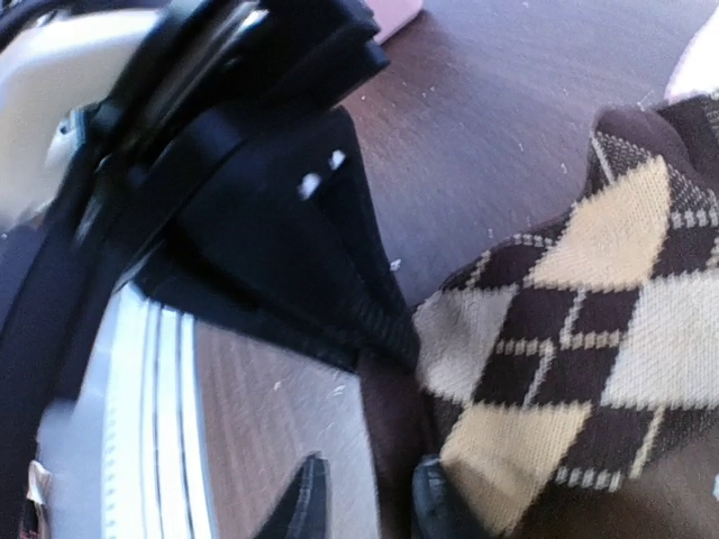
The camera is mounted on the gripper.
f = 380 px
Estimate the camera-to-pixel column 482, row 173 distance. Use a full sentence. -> Pixel column 482, row 173 has a depth from the camera of 0.142 m.
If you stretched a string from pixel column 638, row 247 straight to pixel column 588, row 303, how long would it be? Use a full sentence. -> Taking depth into account, pixel column 638, row 247 and pixel column 588, row 303 are 0.022 m apart.
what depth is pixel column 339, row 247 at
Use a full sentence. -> The range from the camera to pixel column 339, row 247 is 0.082 m.
